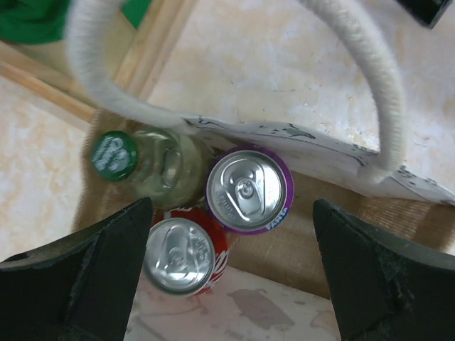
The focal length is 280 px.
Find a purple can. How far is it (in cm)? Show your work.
Location: (249, 190)
Edge pixels: (219, 159), (281, 221)
Size in the image = sqrt((281 - 219)^2 + (221 - 159)^2) = 88 px
True size: about 5.9 cm
Depth = focal length * true size / size in the image = 280 * 5.9 / 88 = 18.8 cm
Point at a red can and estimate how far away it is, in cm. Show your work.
Location: (182, 256)
Edge pixels: (179, 295), (195, 208)
Size in the image = sqrt((195 - 179)^2 + (295 - 208)^2) = 88 px
True size: about 6.0 cm
Depth = focal length * true size / size in the image = 280 * 6.0 / 88 = 19.1 cm
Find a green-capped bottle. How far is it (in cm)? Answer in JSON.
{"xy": [115, 153], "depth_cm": 14.2}
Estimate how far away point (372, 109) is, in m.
0.286
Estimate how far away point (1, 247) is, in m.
0.339
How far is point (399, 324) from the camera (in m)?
0.075
